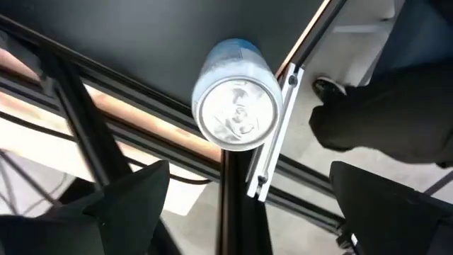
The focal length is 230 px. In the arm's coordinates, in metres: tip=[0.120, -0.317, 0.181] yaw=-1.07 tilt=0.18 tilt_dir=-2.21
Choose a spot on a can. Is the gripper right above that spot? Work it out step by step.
Can: pixel (236, 94)
Going straight down, the gripper lands at: (240, 131)
Offset right in the picture ≈ -0.002 m
Offset up in the picture ≈ 0.023 m
Picture right, in the arm's axes = (cos(yaw), sin(yaw)) = (cos(-1.07), sin(-1.07)) = (0.480, -0.877)
Picture up, in the arm's axes = (-sin(yaw), cos(yaw)) = (0.877, 0.480)
Move = offset right × picture right + offset up × picture up = -0.002 × (0.480, -0.877) + 0.023 × (0.877, 0.480) = (0.019, 0.013) m
New position = tip + move = (0.120, -0.317) + (0.019, 0.013) = (0.139, -0.304) m
Distance to move = √(0.019² + 0.013²) = 0.023 m
Lined up (within 0.02 m)? 0.023 ≥ 0.02, so no
